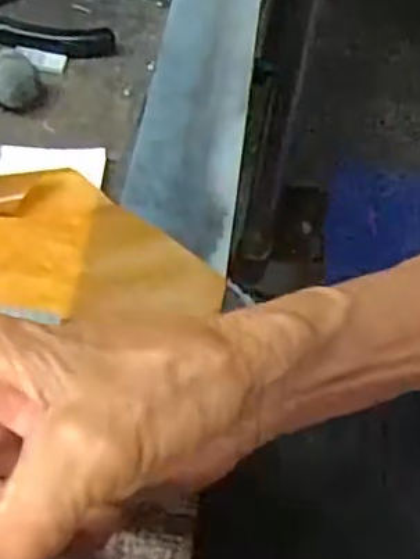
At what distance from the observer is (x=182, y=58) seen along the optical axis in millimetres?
447

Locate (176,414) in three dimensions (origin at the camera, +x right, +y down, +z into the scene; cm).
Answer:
(-0.8, 3.3, 20.0)

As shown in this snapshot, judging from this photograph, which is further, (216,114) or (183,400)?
(216,114)

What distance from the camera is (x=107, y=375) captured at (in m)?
0.203

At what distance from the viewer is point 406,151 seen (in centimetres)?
158.2

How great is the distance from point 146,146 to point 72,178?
4.8cm

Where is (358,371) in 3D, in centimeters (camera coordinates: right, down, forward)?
(4.7, 2.9, 25.9)

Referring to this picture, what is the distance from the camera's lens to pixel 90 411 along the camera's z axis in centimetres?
19.4

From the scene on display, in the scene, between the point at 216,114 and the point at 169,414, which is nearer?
the point at 169,414

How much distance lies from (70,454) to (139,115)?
10.52 inches

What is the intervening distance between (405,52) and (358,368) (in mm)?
1459

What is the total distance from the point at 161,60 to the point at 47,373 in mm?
287

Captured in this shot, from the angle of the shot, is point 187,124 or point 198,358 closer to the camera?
point 198,358

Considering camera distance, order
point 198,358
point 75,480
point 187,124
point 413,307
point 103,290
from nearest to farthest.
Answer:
point 75,480 < point 198,358 < point 413,307 < point 103,290 < point 187,124

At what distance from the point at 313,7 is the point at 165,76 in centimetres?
116.1

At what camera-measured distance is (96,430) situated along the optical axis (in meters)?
0.189

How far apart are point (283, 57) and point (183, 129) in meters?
1.197

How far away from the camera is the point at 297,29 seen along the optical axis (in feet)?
5.050

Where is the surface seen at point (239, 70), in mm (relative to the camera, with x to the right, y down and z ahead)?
(16, -118, 443)

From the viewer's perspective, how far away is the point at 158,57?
452mm

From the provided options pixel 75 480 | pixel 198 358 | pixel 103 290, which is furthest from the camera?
pixel 103 290

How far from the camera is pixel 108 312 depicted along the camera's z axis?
324 millimetres

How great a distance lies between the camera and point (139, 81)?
17.34 inches
